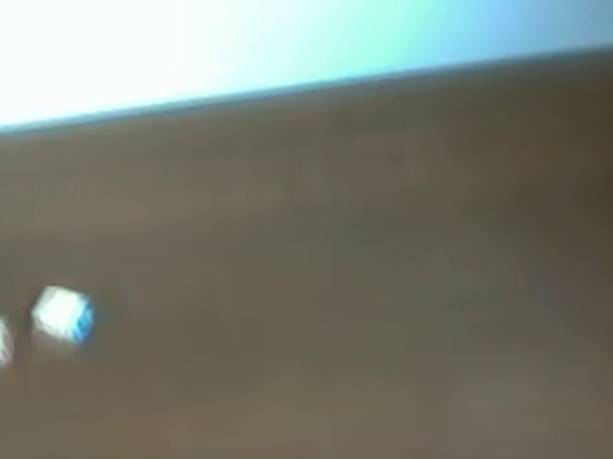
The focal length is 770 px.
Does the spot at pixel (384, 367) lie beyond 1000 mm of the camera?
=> no
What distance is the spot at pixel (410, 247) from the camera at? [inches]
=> about 27.7 in
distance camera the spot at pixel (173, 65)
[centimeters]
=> about 75.8 cm
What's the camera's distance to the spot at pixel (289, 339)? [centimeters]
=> about 63.9 cm
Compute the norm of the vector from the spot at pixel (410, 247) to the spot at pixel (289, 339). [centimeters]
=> about 14.1 cm
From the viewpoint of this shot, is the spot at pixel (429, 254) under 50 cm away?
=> no
